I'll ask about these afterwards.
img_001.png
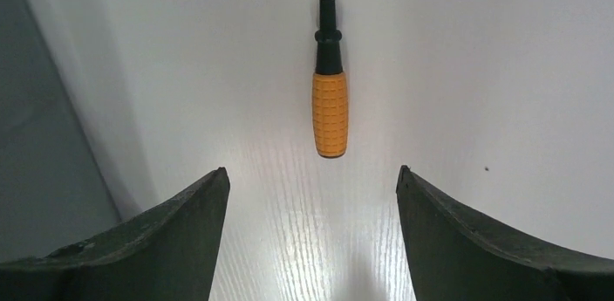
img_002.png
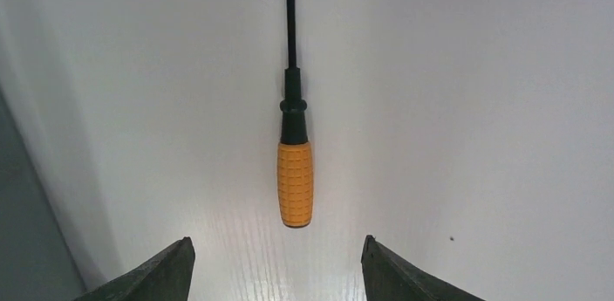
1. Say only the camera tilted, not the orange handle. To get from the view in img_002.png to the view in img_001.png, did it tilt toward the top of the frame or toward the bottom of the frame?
toward the bottom of the frame
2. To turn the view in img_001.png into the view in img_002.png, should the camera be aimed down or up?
up
